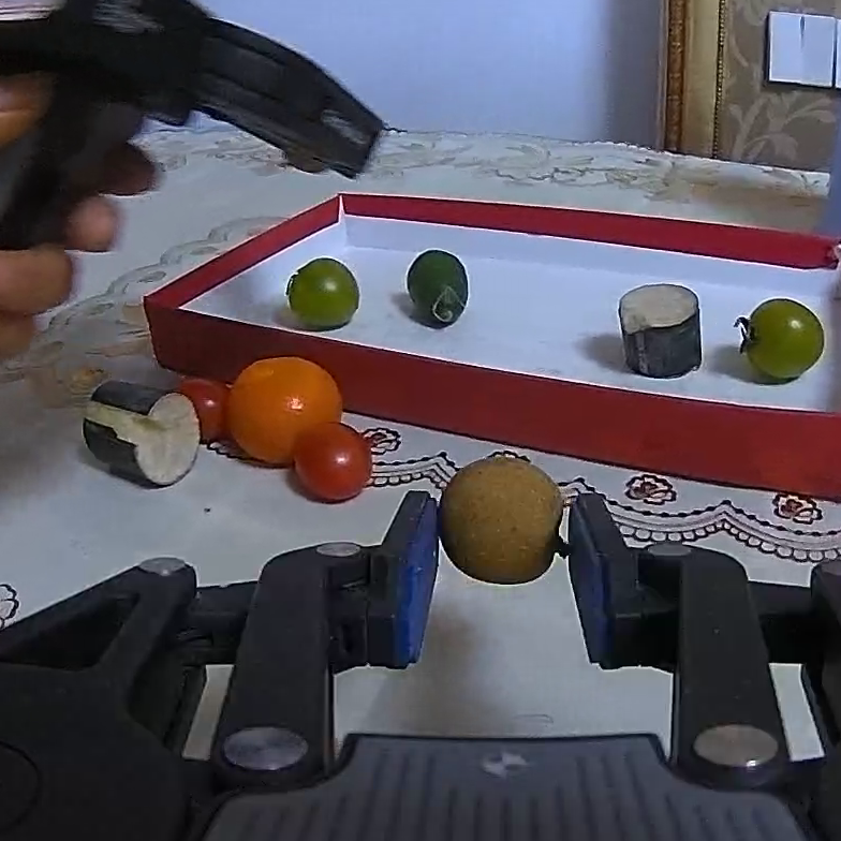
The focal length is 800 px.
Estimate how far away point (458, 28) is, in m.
1.070
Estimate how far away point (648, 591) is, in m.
0.097
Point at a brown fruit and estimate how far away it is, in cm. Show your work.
Location: (501, 518)
Endpoints: (491, 584), (509, 452)
Span in pixels = √((509 − 491)² + (584 − 452)²) = 133 px
True span ≈ 2.3 cm
Distance from the camera = focal length × true span ÷ span in pixels = 800 × 2.3 ÷ 133 = 13.8 cm
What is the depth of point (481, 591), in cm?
22.9
